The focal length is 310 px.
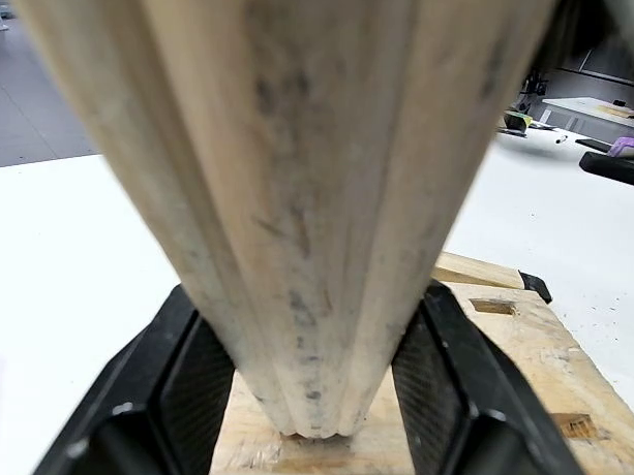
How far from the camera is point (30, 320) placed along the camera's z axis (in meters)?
0.185

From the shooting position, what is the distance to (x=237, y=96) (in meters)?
0.037

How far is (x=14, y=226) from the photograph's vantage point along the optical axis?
0.814ft

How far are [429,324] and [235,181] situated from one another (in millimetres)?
46

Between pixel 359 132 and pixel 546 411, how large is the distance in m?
0.059

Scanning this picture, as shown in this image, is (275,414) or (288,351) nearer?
(288,351)

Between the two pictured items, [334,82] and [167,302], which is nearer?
[334,82]

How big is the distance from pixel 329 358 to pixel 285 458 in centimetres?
5.9

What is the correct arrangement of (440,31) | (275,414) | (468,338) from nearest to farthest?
1. (440,31)
2. (468,338)
3. (275,414)

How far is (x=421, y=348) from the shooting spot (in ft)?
0.203

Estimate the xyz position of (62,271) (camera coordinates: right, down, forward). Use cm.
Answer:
(-17.7, 2.4, 22.0)

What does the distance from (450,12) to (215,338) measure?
6.6cm

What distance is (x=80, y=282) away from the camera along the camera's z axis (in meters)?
0.215

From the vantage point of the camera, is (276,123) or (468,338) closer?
(276,123)

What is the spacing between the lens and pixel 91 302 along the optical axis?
0.204 meters

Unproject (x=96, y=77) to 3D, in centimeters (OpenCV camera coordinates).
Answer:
(-2.6, -1.9, 3.9)

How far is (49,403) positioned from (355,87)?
0.200 metres

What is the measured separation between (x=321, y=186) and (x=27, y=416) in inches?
7.53

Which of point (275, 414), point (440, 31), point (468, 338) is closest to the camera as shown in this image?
point (440, 31)

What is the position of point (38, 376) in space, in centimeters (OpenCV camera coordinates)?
(-14.3, 7.2, 15.8)

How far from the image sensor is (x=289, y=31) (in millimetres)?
32

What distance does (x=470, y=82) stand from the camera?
0.120 ft

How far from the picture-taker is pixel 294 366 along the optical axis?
0.068 metres
